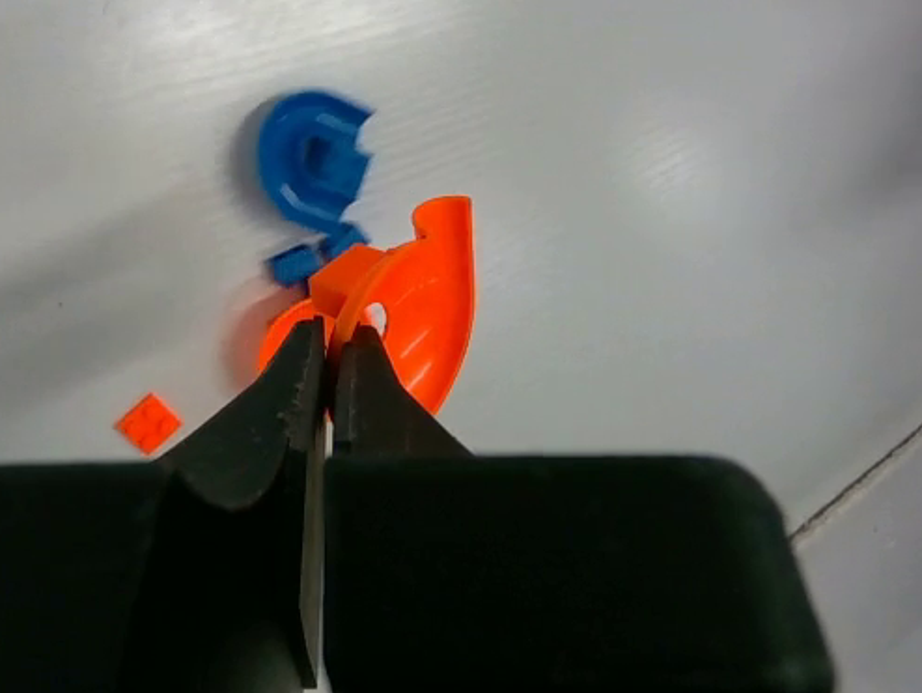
Q: After turning the image a quarter turn counterclockwise, would the blue lego located at (312, 167) sit below or above the small orange lego located at (150, 423)?
A: above
Q: With y growing downward, would a filter keeping objects whose y is smaller than the y of the small orange lego located at (150, 423) keep the blue lego located at (312, 167)?
A: yes
Q: As a shutter curtain closes across the frame starting from the right, which is hidden last, the small orange lego located at (150, 423) or the blue lego located at (312, 167)?
A: the small orange lego
